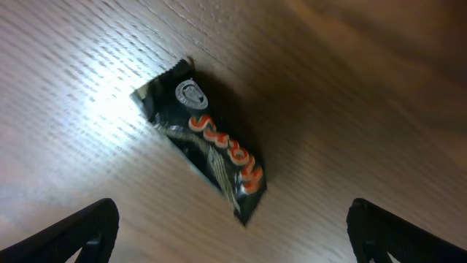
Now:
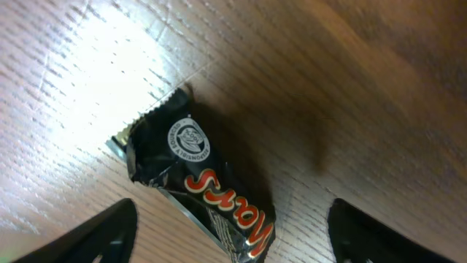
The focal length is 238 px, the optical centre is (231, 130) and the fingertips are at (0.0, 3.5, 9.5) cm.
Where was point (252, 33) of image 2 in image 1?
[236, 14]
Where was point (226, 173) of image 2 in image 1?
[221, 123]
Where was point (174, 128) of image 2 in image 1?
[180, 85]
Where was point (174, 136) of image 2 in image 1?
[180, 90]
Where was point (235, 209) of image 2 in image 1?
[229, 147]
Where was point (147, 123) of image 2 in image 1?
[159, 82]
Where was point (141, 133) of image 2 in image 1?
[155, 89]
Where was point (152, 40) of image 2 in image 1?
[162, 23]
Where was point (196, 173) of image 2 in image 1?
[197, 116]
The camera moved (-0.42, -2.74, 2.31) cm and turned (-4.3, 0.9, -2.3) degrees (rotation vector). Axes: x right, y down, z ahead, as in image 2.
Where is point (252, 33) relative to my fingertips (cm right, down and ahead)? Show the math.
Match in image 1: (236, 14)
Lens distortion: small
Without the rotation = (236, 14) rotated by (4.3, -0.9, 2.3) degrees = (238, -9)
Disparity in y = -9 − 33 = -42 px
Pixels from centre = -9 − 130 = -139 px
Depth = (focal length × move down − pixels from centre × move ahead) / disparity = (238 × (-2.74) − (-139) × 2.31) / (-42) = (-652.12 − (-321.09)) / (-42) = -331.03 / (-42) = 7.9 cm
Right of the camera = (x − centre x) × depth / focal length = (252 − 231) × 7.9 / 238 = 0.7 cm
Down from the camera = (y − centre y) × depth / focal length = (33 − 130) × 7.9 / 238 = -3.2 cm
From the fingertips = (right, down, depth) − fingertips = (0.7, -3.2, 7.9) − (0.0, 3.5, 9.5) = (0.7, -6.7, -1.6) cm
Would the fingertips close on that exact spot? no
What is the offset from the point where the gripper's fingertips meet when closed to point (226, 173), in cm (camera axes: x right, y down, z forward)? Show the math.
Match in image 1: (221, 123)
Lens distortion: small
Without the rotation = (221, 123) rotated by (4.3, -0.9, 2.3) degrees = (218, 105)
Disparity in y = 105 − 173 = -68 px
Pixels from centre = 105 − 130 = -25 px
Depth = (focal length × move down − pixels from centre × move ahead) / disparity = (238 × (-2.74) − (-25) × 2.31) / (-68) = (-652.12 − (-57.75)) / (-68) = -594.37 / (-68) = 8.7 cm
Right of the camera = (x − centre x) × depth / focal length = (226 − 231) × 8.7 / 238 = -0.2 cm
Down from the camera = (y − centre y) × depth / focal length = (173 − 130) × 8.7 / 238 = 1.6 cm
From the fingertips = (right, down, depth) − fingertips = (-0.2, 1.6, 8.7) − (0.0, 3.5, 9.5) = (-0.2, -1.9, -0.8) cm
Would the fingertips close on that exact spot? no
